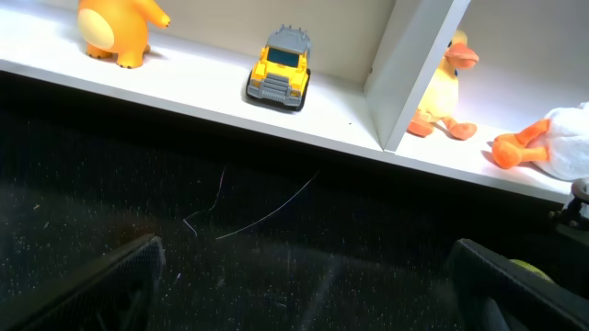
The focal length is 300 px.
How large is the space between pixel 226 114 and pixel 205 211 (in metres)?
0.102

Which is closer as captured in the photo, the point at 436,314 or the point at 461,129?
the point at 436,314

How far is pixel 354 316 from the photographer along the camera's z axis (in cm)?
24.9

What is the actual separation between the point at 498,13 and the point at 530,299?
0.403 meters

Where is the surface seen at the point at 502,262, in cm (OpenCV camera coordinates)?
(5.7, 2.6, 7.9)

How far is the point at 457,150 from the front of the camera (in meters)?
0.342

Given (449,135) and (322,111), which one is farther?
(449,135)

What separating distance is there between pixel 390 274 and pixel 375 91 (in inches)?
8.75

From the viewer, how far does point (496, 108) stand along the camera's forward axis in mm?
414

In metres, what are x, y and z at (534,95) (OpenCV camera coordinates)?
(0.334, -0.096, 0.401)

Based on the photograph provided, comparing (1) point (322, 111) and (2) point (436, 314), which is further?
(1) point (322, 111)

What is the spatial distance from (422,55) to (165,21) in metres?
0.260

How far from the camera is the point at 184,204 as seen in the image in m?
0.310

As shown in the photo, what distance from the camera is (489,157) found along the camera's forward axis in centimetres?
34.4

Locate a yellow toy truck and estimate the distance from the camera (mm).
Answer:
[280, 68], 296 mm

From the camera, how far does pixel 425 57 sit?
10.20 inches

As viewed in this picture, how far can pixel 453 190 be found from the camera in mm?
449

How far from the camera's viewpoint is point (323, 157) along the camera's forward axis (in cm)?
43.9
